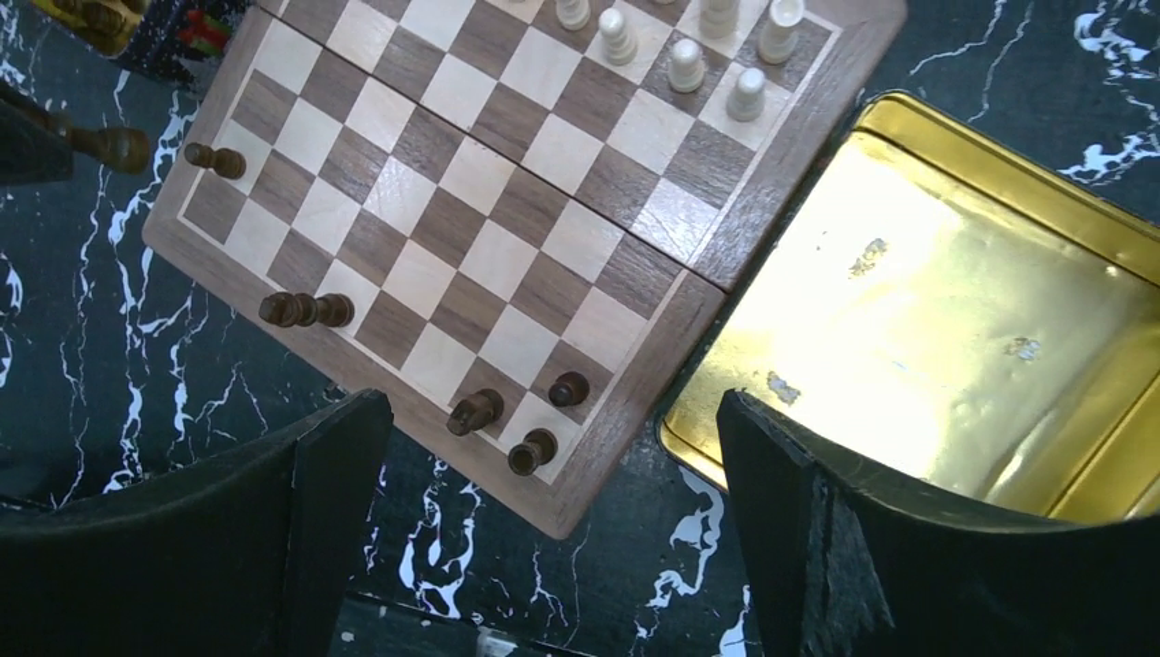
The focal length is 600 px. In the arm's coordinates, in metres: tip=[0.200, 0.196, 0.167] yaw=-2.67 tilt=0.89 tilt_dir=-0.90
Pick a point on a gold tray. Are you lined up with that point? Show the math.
Gold tray: at (940, 329)
Spot straight below the gripper: (626, 370)
Gap right in the picture ≈ 0.141 m
Gap up in the picture ≈ 0.018 m
Picture right, in the arm's axes = (cos(yaw), sin(yaw)) = (cos(-2.67), sin(-2.67)) = (-0.891, -0.454)
Picture up, in the arm's axes = (-sin(yaw), cos(yaw)) = (0.454, -0.891)
Move = gap right * picture right + gap up * picture up = 0.141 * (-0.891, -0.454) + 0.018 * (0.454, -0.891) = (-0.117, -0.080) m
Target = tip + move = (0.200, 0.196) + (-0.117, -0.080) = (0.083, 0.116) m
Distance to move = sqrt((-0.117)^2 + (-0.080)^2) = 0.142 m
Lined up (within 0.02 m)? 0.142 >= 0.02, so no
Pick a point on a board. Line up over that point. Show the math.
Board: at (509, 293)
Spot straight below the gripper: (626, 370)
Gap right in the picture ≈ -0.056 m
Gap up in the picture ≈ 0.036 m
Picture right, in the arm's axes = (cos(yaw), sin(yaw)) = (cos(-2.67), sin(-2.67)) = (-0.891, -0.454)
Picture up, in the arm's axes = (-sin(yaw), cos(yaw)) = (0.454, -0.891)
Move = gap right * picture right + gap up * picture up = -0.056 * (-0.891, -0.454) + 0.036 * (0.454, -0.891) = (0.066, -0.007) m
Target = tip + move = (0.200, 0.196) + (0.066, -0.007) = (0.266, 0.189) m
Distance to move = sqrt(0.066^2 + (-0.007)^2) = 0.066 m
Lined up to begin with (within 0.02 m)? 0.066 >= 0.02, so no
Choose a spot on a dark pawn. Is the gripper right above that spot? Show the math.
Dark pawn: at (534, 452)
Spot straight below the gripper: (626, 370)
Gap right in the picture ≈ -0.036 m
Gap up in the picture ≈ -0.033 m
Picture right, in the arm's axes = (cos(yaw), sin(yaw)) = (cos(-2.67), sin(-2.67)) = (-0.891, -0.454)
Picture up, in the arm's axes = (-sin(yaw), cos(yaw)) = (0.454, -0.891)
Move = gap right * picture right + gap up * picture up = -0.036 * (-0.891, -0.454) + (-0.033) * (0.454, -0.891) = (0.017, 0.046) m
Target = tip + move = (0.200, 0.196) + (0.017, 0.046) = (0.217, 0.242) m
Distance to move = sqrt(0.017^2 + 0.046^2) = 0.049 m
Lined up (within 0.02 m)? 0.049 >= 0.02, so no
